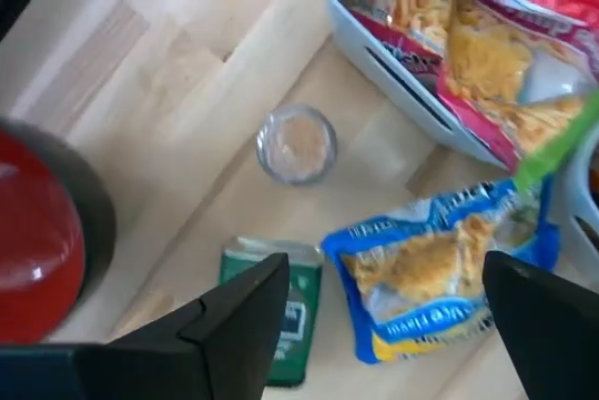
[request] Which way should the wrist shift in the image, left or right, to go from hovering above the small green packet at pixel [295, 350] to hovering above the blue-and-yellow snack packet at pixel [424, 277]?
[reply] right
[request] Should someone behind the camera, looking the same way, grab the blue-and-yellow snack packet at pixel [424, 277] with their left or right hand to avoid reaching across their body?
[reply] right
